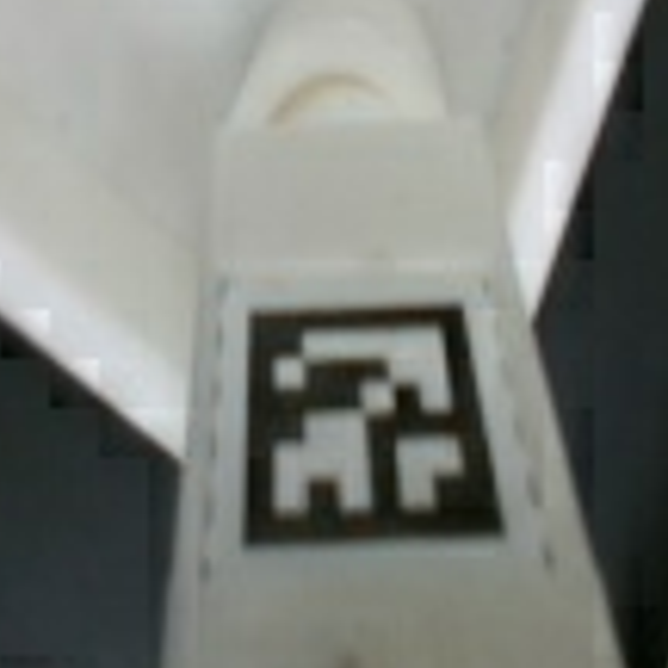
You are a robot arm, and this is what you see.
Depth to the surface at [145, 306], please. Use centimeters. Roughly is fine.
15

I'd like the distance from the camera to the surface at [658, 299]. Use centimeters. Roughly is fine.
15

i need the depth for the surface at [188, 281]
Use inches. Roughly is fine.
6

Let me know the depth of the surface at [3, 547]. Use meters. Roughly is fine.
0.17

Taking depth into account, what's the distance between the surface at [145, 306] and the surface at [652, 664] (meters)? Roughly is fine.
0.09

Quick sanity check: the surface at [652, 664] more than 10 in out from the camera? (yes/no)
No

